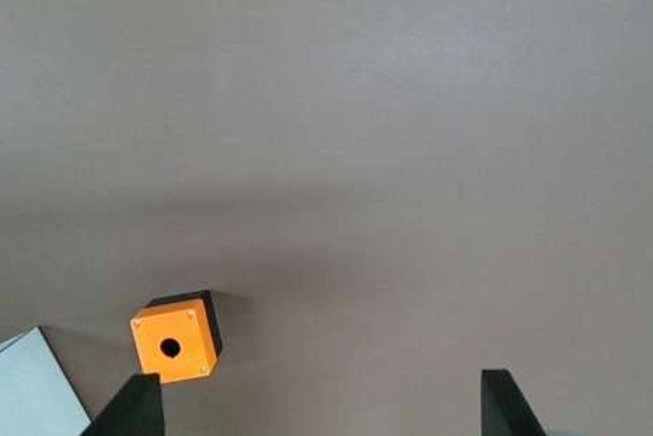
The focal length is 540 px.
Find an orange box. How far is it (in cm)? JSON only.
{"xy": [175, 330], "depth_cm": 57.9}
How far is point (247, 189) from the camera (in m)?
0.62
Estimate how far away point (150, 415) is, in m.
0.14
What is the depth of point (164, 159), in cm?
61.5
